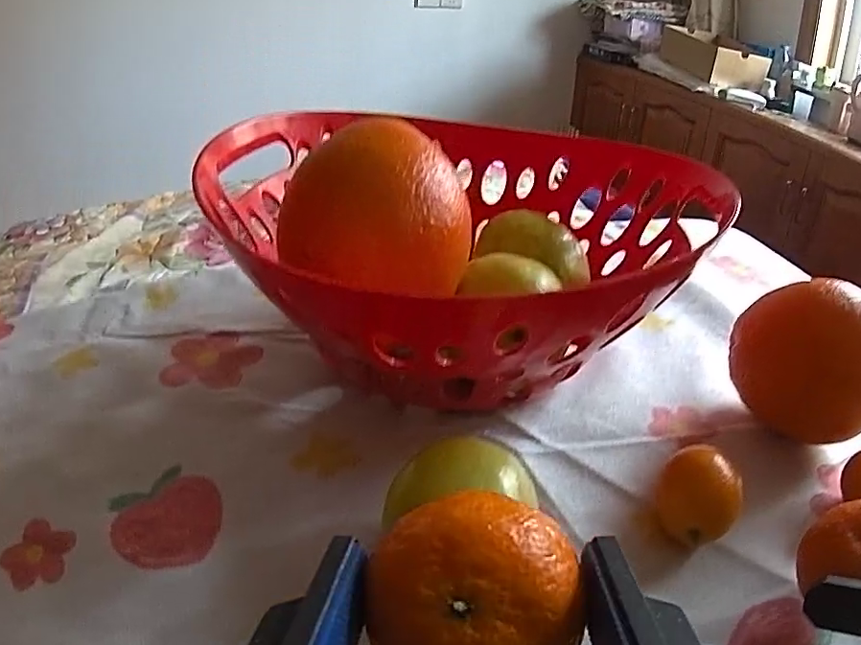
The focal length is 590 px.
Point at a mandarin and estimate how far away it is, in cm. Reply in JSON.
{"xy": [476, 605], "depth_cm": 9.9}
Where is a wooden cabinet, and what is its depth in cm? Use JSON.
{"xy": [821, 188], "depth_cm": 123.8}
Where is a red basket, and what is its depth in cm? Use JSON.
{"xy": [389, 332], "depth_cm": 19.0}
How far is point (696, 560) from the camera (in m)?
0.21
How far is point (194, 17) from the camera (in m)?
1.42
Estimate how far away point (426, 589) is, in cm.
10.2
